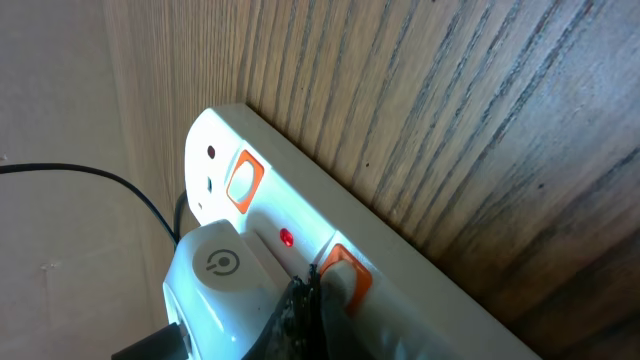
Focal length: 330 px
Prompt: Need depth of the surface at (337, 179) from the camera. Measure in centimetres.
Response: ~12.3 cm

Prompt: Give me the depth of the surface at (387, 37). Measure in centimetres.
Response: ~9.4 cm

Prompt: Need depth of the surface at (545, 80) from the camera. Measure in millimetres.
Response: ~68 mm

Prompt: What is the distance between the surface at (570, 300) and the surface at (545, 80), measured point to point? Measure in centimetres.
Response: ~5.0 cm

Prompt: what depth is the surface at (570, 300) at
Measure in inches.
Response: ~2.9 in

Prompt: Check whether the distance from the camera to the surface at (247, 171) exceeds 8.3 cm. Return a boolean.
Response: true

